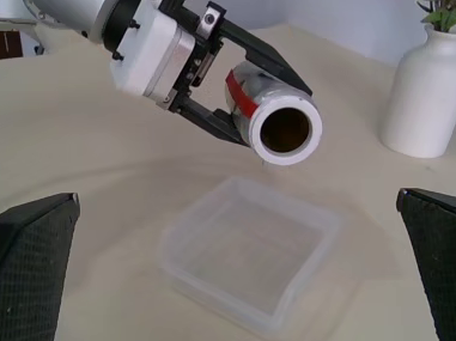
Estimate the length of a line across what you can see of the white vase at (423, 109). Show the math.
Physical size ≈ 14.0 cm
Opposite edges: (411, 156), (445, 34)
Size in pixels = √((445 - 411)² + (156 - 34)²) = 127 px
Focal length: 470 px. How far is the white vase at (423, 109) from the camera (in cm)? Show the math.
Distance = focal length · physical size / size in pixels = 470 · 14.0 / 127 = 51.8 cm
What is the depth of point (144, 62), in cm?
30.0
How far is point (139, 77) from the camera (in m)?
0.303
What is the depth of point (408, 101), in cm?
53.9
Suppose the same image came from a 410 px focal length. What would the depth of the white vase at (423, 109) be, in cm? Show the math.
Distance = focal length · physical size / size in pixels = 410 · 14.0 / 127 = 45.2 cm
